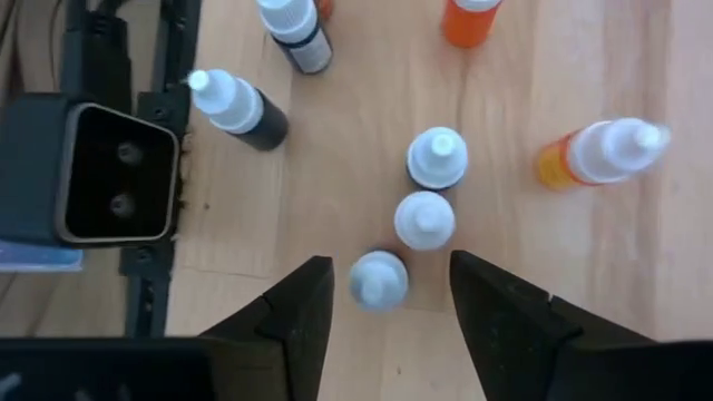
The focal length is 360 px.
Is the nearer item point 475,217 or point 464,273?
point 464,273

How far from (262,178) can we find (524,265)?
10.6 centimetres

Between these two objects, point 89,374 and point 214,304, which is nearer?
point 89,374

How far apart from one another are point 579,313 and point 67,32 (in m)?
0.17

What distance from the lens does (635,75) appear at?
0.13 meters

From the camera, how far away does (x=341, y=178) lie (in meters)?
0.14

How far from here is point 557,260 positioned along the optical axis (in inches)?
5.13

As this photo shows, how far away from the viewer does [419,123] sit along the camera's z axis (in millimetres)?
139

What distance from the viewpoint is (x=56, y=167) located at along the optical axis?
10.0cm

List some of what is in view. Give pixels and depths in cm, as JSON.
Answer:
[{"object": "orange bottle", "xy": [602, 152], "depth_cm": 9.4}]

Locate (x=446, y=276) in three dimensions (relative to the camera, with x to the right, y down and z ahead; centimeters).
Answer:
(3.3, 2.8, 13.5)

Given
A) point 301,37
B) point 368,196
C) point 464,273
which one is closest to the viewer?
point 464,273

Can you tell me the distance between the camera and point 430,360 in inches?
5.30

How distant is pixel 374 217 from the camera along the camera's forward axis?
140mm

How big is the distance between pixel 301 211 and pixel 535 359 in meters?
0.10

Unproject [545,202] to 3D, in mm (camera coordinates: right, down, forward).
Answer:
(69, 0, 132)

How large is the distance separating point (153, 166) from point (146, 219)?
0.02m

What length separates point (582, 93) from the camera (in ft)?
0.43
